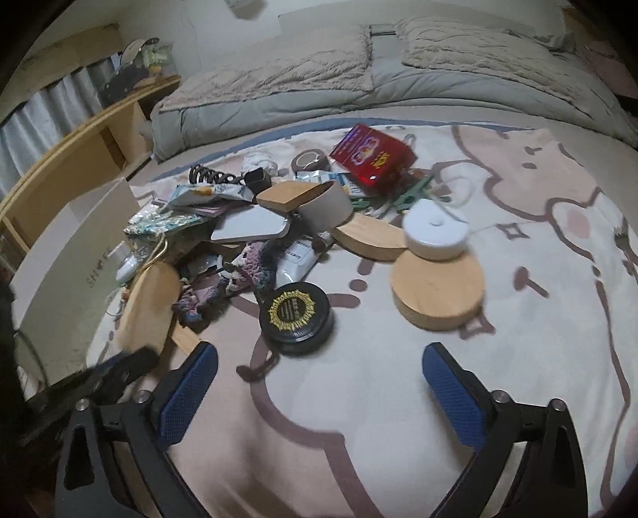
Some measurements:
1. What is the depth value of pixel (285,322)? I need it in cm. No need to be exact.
approximately 15 centimeters
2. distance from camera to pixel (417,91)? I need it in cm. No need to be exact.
approximately 48 centimeters
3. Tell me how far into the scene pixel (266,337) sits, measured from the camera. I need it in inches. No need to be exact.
approximately 6 inches
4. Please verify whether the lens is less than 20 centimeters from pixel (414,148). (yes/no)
no
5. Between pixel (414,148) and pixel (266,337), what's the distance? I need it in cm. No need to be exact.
approximately 29 centimeters
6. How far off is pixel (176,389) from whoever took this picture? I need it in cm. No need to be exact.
approximately 7 centimeters
